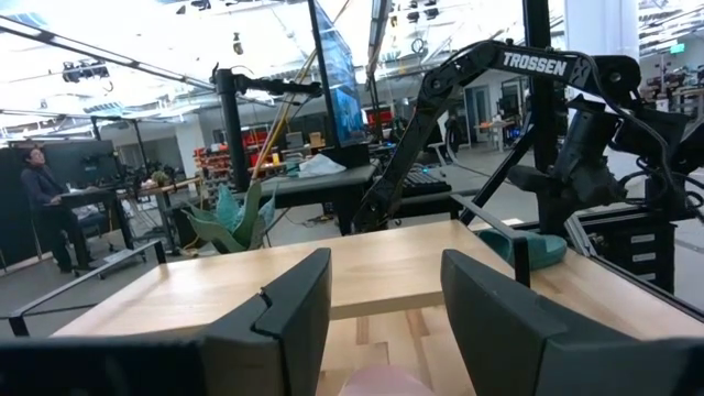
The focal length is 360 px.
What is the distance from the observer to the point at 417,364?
1.647 feet

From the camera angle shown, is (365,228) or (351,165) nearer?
(365,228)

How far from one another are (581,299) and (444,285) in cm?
62.7

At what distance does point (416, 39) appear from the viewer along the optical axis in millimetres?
4323

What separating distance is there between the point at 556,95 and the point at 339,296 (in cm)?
61.1

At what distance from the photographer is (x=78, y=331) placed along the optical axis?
346 mm

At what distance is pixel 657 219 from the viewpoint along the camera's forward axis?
0.904m

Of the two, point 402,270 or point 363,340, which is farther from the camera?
point 363,340

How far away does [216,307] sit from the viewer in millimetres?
357

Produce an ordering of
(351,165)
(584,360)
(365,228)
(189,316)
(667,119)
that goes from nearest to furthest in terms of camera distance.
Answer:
(584,360) < (189,316) < (667,119) < (365,228) < (351,165)

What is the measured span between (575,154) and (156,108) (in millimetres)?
4861

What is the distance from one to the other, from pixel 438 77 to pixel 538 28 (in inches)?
8.27

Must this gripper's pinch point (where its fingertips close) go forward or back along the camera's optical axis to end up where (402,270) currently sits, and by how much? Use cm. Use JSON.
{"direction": "forward", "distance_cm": 27.4}

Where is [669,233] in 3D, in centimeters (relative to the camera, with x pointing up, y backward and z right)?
(-8.3, -90.5, 80.6)

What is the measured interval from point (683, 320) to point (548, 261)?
26.1cm

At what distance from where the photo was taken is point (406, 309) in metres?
0.318

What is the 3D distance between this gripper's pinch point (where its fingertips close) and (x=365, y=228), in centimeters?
62.2

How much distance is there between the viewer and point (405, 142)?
2.131 feet

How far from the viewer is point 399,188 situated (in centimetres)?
69.1

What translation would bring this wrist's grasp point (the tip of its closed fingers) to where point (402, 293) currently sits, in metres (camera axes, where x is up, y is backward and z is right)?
(-0.065, -0.218, 0.033)

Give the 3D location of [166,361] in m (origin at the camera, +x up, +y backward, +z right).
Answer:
(-0.016, -0.035, -0.019)

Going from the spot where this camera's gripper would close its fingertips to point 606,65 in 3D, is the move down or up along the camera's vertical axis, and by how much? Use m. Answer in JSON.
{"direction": "up", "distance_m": 0.209}

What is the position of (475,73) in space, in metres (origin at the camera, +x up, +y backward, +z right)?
(0.210, -0.579, 0.197)

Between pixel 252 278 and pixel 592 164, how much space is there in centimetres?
51.7

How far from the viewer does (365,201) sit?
2.345 ft

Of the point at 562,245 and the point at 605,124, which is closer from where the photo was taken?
the point at 605,124

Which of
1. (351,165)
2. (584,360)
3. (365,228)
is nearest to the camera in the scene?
(584,360)
